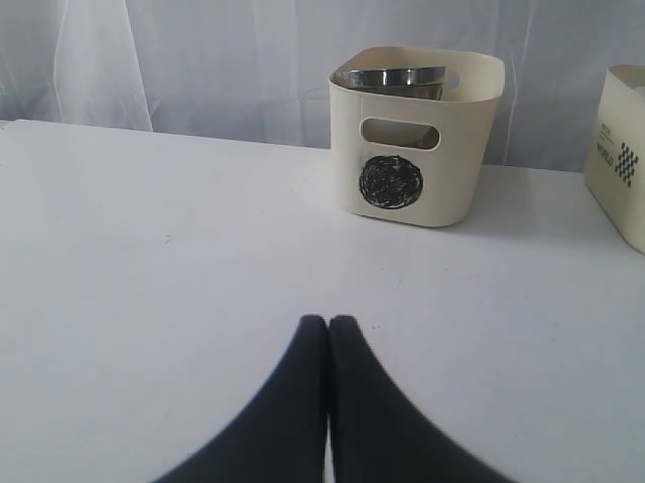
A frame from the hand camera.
The estimated depth of the circle bin located at x=414, y=140 from the camera is 19.2 in.
Of the spot at x=483, y=19 and the spot at x=566, y=397, the one with the larger depth is the spot at x=483, y=19.
The z-distance from the camera to the spot at x=191, y=95 is 31.9 in.
The spot at x=72, y=160 is at a depth of 27.1 in.
In camera coordinates, the spot at x=50, y=137 has a depth of 30.3 in.
From the viewpoint of this photo, the spot at x=100, y=224 is 20.8 in away.
The 3D distance between the spot at x=50, y=137 and the spot at x=72, y=160 comes to 4.7 in.
The estimated depth of the spot at x=320, y=280 from the camera is 17.6 in.
